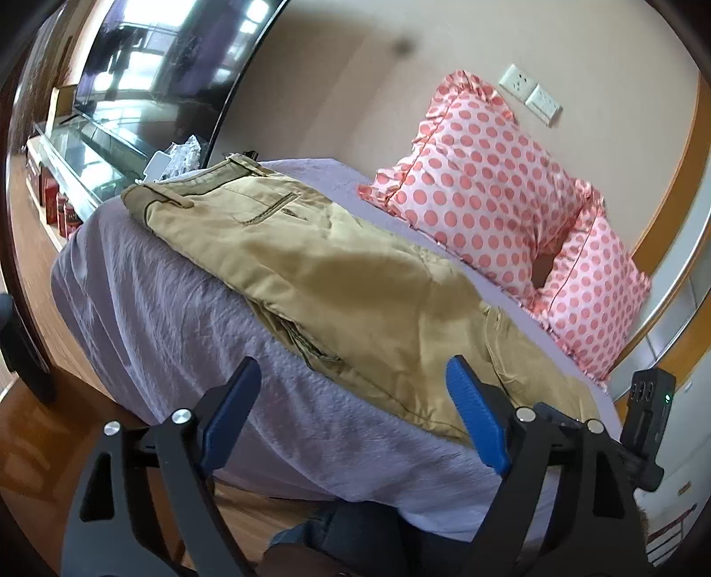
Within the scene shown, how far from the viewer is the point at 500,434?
0.214 ft

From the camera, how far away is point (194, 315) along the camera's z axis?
14.9 cm

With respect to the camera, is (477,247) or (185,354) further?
(477,247)

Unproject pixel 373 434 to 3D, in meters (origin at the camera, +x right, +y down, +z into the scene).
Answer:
(0.011, 0.091, 0.156)

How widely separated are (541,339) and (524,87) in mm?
638

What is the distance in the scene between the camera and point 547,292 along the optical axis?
1.951 ft

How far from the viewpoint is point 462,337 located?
268 millimetres

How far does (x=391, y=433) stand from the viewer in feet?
0.50

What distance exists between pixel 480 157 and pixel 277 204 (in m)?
0.48

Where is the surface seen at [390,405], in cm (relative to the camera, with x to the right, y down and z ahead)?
(2.1, 6.7, 14.7)

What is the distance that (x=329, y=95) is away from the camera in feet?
1.98

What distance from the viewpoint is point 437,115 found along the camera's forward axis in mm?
543

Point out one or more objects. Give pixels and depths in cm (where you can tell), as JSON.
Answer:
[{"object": "bed", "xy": [178, 320], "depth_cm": 15.0}, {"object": "dark television", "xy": [169, 67]}, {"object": "khaki pants", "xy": [338, 284], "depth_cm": 17.2}]

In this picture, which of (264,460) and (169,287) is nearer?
(169,287)

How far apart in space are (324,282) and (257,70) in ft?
2.69

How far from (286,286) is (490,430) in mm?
113

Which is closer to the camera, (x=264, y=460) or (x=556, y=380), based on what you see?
(x=264, y=460)

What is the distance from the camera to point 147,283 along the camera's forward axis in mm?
146
